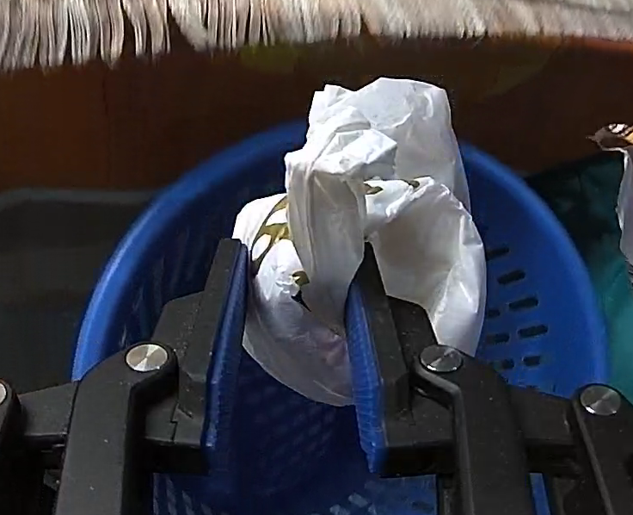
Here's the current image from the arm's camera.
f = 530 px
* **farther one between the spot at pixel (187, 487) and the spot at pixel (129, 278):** The spot at pixel (187, 487).
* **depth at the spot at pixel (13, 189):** 0.26 m.
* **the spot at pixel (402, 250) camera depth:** 0.11 m.
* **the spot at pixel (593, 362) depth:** 0.25 m.
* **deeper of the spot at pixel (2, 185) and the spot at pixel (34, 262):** The spot at pixel (34, 262).
